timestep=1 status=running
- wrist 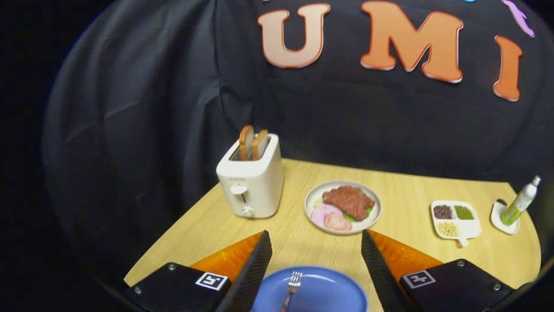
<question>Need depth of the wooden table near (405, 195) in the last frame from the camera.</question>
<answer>47.1 cm</answer>
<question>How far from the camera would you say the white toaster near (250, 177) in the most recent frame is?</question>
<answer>40.3 cm</answer>
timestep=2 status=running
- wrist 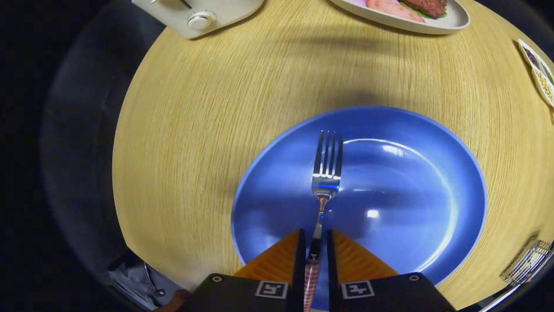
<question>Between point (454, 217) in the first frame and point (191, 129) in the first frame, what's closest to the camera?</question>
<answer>point (454, 217) in the first frame</answer>
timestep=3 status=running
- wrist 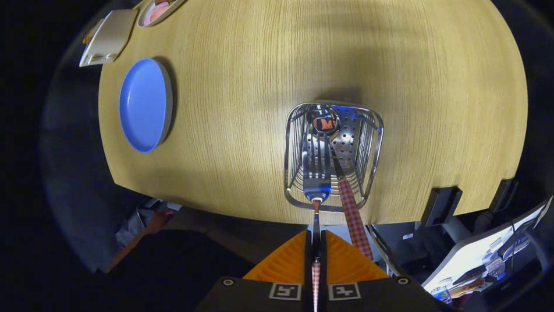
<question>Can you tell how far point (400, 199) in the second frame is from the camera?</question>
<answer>12.2 cm</answer>
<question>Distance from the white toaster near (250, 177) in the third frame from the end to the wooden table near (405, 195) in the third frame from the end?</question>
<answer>45.3 cm</answer>
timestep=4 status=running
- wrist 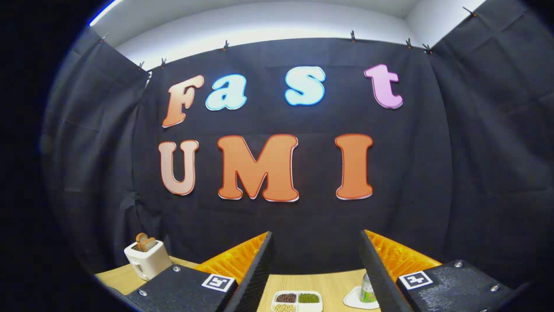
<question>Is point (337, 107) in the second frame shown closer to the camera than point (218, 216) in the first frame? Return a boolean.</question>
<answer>true</answer>
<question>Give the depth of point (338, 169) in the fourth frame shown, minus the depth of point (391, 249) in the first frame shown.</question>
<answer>66.2 cm</answer>
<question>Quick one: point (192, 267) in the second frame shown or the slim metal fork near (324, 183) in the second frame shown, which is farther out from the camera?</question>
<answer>point (192, 267) in the second frame shown</answer>
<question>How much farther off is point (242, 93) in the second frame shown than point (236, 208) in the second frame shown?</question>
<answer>4.0 cm</answer>
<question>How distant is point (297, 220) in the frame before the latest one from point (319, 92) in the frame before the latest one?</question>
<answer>24.3 cm</answer>
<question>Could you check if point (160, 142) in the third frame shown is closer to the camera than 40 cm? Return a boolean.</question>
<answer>true</answer>
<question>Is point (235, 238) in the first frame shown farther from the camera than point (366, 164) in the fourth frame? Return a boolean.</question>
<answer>false</answer>
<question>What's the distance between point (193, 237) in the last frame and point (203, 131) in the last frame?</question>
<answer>63.2 cm</answer>
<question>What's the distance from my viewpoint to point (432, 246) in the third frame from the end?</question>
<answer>10.8 cm</answer>
